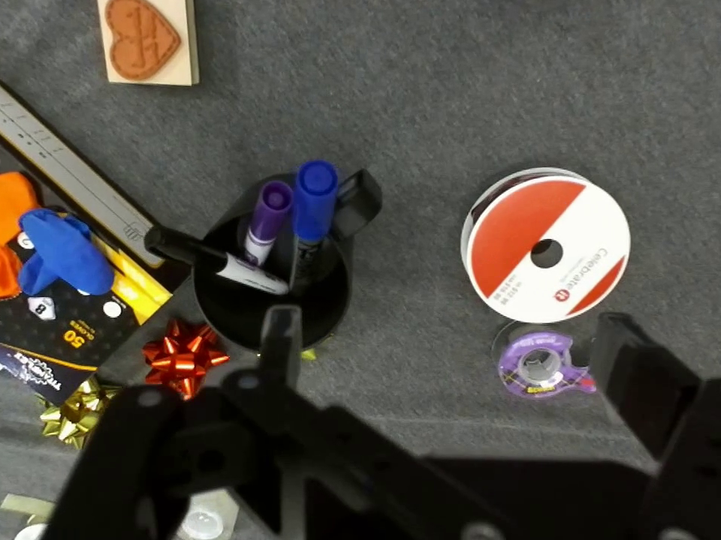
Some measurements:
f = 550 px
Measured from the camera, the red-and-white roll seen at (x=515, y=248) is 35 cm away.
The camera sees the spot at pixel (x=106, y=217) at a depth of 34 cm.
Of the spot at pixel (x=139, y=352) and the spot at pixel (x=291, y=181), the one farther from the camera is the spot at pixel (x=139, y=352).
As the crow flies, the red bow seen at (x=185, y=358) to the spot at pixel (x=291, y=181) is 15 cm.
The scene depth at the red bow seen at (x=185, y=358) is 39 cm.
The camera sees the spot at pixel (x=165, y=94) at a depth of 35 cm.
The distance separating the red-and-white roll seen at (x=515, y=248) and the spot at pixel (x=558, y=52) is roughly 12 cm.
The spot at pixel (x=558, y=52) has a depth from the camera of 33 cm.
